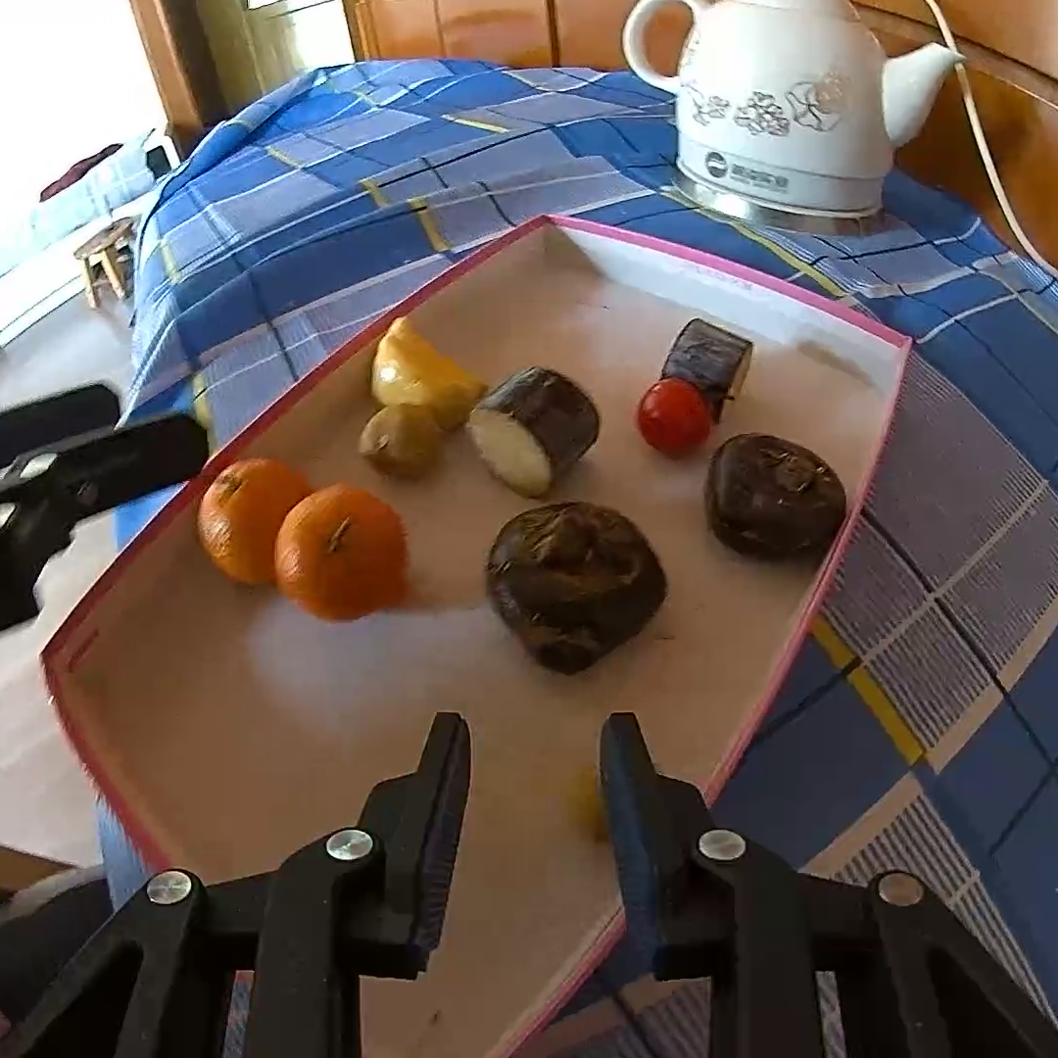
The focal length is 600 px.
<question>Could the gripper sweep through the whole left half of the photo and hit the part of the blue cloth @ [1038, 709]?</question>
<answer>no</answer>
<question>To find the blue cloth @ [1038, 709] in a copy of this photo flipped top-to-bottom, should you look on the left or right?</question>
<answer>right</answer>
